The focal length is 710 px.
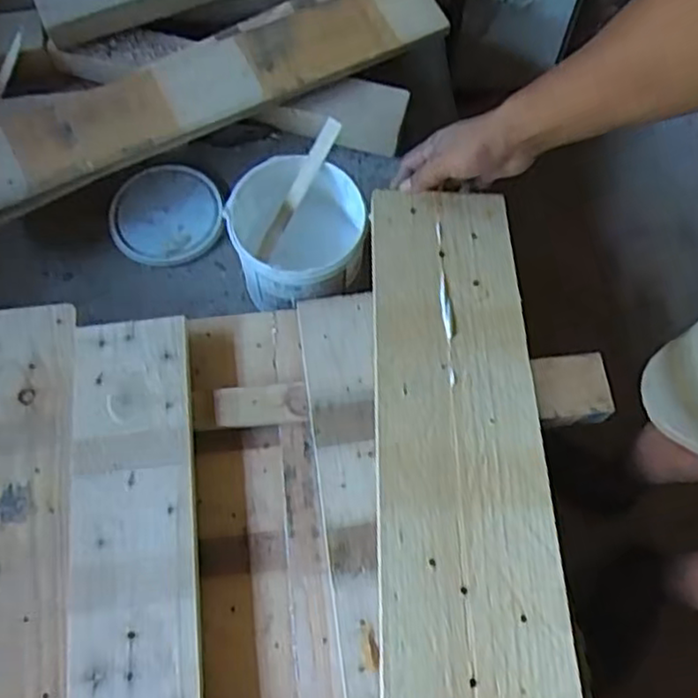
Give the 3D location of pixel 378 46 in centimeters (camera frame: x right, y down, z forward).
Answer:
(5.0, -50.9, 116.8)

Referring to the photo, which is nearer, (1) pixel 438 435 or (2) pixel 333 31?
(1) pixel 438 435

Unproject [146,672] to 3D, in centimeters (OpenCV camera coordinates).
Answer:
(-21.1, 33.7, 76.7)

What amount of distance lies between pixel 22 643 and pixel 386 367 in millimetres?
516

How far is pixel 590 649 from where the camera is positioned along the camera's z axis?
1.07 meters

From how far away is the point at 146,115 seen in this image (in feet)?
3.55

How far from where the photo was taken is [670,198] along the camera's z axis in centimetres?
144.5

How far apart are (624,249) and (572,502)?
52.1 centimetres

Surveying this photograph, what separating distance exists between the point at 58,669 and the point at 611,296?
1074 mm

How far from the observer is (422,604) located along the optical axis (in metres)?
0.50

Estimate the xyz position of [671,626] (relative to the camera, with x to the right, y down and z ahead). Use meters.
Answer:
(0.484, 0.414, 1.070)

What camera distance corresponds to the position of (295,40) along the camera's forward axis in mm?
1139

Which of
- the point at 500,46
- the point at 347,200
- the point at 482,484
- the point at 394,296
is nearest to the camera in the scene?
the point at 482,484

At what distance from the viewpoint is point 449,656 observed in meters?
0.49

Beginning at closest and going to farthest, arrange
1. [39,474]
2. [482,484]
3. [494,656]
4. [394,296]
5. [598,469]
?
1. [494,656]
2. [482,484]
3. [394,296]
4. [39,474]
5. [598,469]

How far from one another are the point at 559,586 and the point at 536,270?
873 millimetres

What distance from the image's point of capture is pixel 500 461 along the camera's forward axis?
1.832 ft

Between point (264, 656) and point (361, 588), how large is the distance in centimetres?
13.8

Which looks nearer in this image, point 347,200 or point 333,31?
point 347,200

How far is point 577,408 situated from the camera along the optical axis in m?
0.98

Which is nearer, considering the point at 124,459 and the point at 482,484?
the point at 482,484

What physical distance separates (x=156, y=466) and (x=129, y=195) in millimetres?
539

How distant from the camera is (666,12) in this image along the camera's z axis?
17.24 inches
